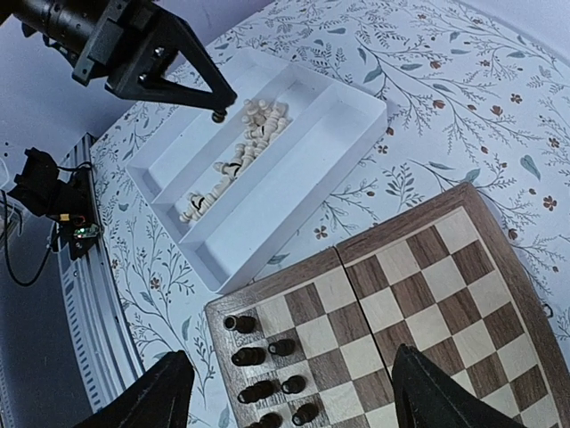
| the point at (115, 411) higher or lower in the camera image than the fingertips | lower |
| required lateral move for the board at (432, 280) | right |
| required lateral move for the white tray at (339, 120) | right |
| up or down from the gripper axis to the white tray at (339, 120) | up |
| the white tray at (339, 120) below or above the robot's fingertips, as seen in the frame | above |
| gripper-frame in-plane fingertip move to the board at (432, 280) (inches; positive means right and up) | 4.7, -2.4 |
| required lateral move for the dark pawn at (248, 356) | left |
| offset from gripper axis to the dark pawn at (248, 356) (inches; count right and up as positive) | -1.2, -4.4 |
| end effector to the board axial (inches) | 4.7 |
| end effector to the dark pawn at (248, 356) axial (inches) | 3.6 |
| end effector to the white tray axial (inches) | 11.8 |
